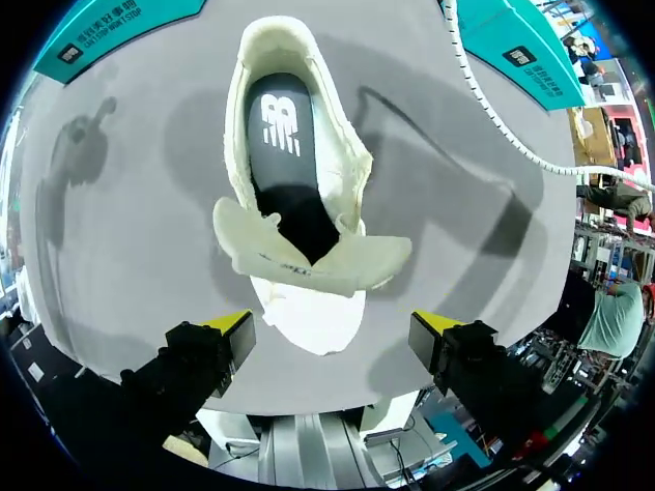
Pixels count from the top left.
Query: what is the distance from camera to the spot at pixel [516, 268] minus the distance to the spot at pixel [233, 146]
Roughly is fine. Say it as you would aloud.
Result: seven inches
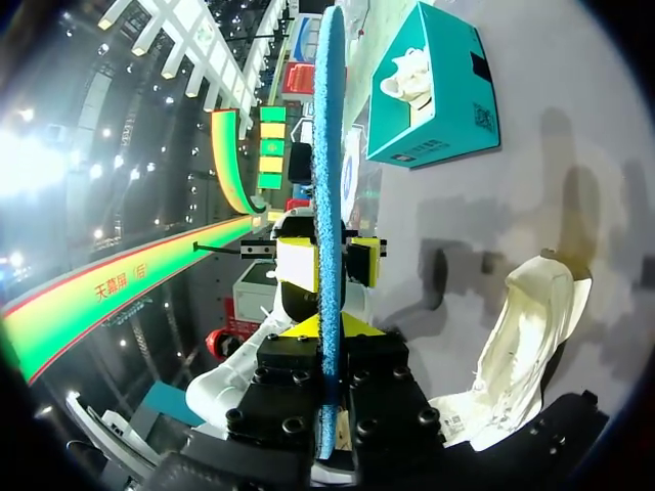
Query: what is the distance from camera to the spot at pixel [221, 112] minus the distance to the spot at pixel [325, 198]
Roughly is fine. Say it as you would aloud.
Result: two hundred twenty-four inches
